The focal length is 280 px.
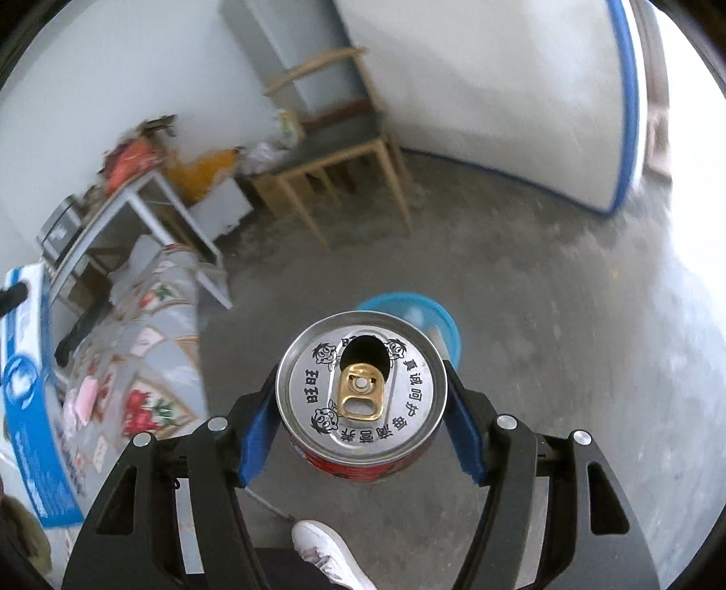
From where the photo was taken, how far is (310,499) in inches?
21.22

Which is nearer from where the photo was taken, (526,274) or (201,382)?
(201,382)

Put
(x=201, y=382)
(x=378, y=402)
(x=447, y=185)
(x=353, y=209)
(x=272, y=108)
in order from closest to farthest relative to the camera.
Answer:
1. (x=378, y=402)
2. (x=201, y=382)
3. (x=447, y=185)
4. (x=353, y=209)
5. (x=272, y=108)

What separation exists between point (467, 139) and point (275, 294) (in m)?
1.10

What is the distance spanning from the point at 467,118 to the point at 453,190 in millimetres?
349

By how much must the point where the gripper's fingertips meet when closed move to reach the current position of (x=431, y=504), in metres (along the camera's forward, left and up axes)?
(0.318, -0.146, -0.385)

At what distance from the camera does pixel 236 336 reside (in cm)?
103.9

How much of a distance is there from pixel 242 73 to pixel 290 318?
199.0cm

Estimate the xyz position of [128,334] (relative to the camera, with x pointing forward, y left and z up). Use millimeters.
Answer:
(374, 416, -64)

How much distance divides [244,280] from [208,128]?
4.588ft

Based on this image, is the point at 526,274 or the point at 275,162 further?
the point at 275,162

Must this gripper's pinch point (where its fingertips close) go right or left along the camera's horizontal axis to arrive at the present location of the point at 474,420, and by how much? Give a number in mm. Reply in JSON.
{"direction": "right", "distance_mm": 34}

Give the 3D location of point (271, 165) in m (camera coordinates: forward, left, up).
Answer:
(1.385, 0.495, 0.747)

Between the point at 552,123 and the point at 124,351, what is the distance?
4.287 feet

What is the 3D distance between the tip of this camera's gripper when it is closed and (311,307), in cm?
85.6

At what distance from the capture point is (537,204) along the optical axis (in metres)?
0.85

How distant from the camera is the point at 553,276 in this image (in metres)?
0.66

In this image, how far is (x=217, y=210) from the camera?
5.194ft

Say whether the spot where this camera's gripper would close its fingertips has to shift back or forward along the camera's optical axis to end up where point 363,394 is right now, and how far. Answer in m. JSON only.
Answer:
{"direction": "back", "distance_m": 0.045}

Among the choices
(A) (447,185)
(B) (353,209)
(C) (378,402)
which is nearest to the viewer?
(C) (378,402)

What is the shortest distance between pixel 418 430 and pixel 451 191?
3.892 feet

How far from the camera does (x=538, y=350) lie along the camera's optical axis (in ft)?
1.84

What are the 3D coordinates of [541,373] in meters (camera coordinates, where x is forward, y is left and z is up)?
(0.525, -0.414, -0.169)

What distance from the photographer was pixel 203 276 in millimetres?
1052

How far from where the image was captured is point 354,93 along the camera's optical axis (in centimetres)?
147.0

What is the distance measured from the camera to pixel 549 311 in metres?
0.60

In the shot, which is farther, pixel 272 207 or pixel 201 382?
pixel 272 207
